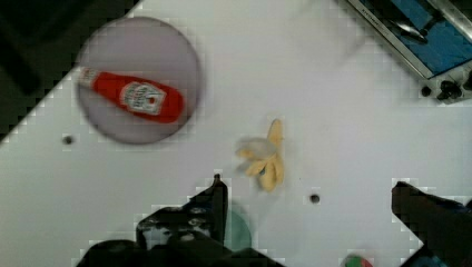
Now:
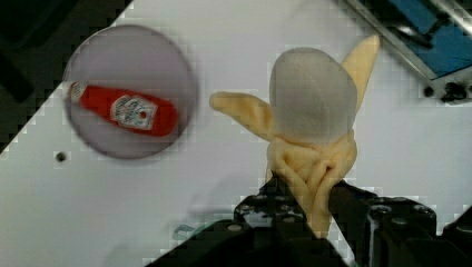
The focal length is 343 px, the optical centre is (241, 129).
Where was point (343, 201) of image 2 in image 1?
on the gripper
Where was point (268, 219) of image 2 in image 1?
on the gripper
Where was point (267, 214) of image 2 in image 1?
on the gripper
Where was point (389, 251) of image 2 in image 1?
on the gripper
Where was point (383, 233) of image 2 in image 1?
on the gripper
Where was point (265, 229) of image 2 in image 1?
on the gripper
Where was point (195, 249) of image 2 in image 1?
on the gripper
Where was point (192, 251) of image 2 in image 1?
on the gripper
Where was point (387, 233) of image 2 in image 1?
on the gripper
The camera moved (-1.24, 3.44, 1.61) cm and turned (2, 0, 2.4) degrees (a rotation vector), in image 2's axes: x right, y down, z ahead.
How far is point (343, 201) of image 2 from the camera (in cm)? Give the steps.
Same point in image 1: it moves with the camera, so can't triangulate
Depth by eye ≈ 15.4 cm
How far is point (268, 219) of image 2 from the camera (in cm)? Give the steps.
Same point in image 1: it moves with the camera, so can't triangulate
Depth by eye ≈ 11.2 cm
